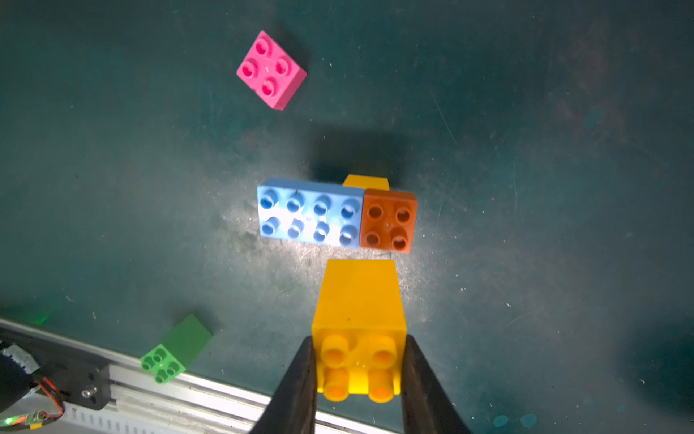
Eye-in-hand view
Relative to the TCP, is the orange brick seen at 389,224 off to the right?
Yes.
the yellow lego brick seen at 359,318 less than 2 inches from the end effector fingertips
Yes.
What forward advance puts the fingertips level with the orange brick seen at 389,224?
6.6 centimetres in the pointing direction.
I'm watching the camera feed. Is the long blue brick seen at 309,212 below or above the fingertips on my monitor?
The long blue brick seen at 309,212 appears above the fingertips in the image.
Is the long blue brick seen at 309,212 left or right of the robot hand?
Left, no doubt.
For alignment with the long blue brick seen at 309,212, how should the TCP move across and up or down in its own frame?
It's 2.7 centimetres to the left and 2.3 centimetres up.
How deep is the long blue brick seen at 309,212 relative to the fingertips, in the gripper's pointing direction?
About 6.8 centimetres along the axis.
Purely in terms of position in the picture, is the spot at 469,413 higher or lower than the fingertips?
In the picture, the spot at 469,413 appears lower than the fingertips.
